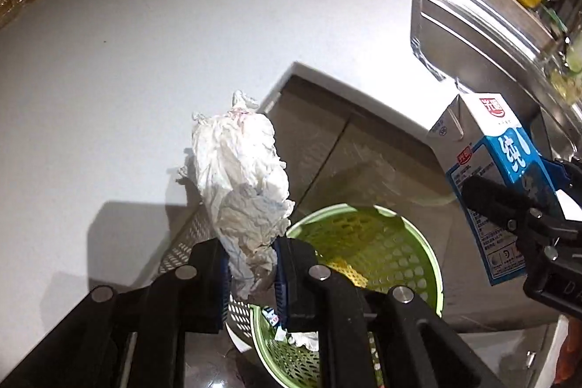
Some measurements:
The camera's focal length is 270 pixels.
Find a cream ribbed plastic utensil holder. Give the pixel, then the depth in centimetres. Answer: I don't see any cream ribbed plastic utensil holder in this image.
Estimate how far from the lens the green perforated trash basket located at [400, 250] is. Roughly is fine. Answer: I'd say 34 centimeters.
Determine the physical width of the crumpled white paper towel. Roughly is fine. Answer: Roughly 3 centimeters.
Find the white counter and give the pixel. Answer: [102, 70]
